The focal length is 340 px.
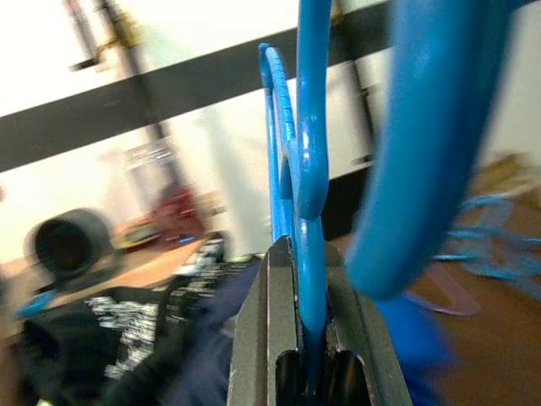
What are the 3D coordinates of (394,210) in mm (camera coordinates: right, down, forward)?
(22, 2, 61)

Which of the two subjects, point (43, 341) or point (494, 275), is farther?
point (494, 275)

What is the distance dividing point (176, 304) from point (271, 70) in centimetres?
24.7

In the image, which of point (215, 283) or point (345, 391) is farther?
point (215, 283)

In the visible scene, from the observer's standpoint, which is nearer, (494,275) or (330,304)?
(330,304)

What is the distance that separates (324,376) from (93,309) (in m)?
0.342

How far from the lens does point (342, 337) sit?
0.068 m

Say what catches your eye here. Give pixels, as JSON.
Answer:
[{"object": "hanger", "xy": [306, 194]}]

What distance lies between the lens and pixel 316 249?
7.1 centimetres

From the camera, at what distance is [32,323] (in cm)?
32.3

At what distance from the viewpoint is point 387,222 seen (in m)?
0.062

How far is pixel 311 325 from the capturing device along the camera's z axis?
7.1cm

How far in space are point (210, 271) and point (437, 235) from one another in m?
0.321

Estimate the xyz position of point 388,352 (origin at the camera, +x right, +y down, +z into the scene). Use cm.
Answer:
(2.4, 3.1, 6.7)

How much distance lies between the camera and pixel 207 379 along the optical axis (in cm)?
22.7

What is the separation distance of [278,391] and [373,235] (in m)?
0.034

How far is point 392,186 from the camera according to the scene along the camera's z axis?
61 millimetres

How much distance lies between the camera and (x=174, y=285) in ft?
1.122
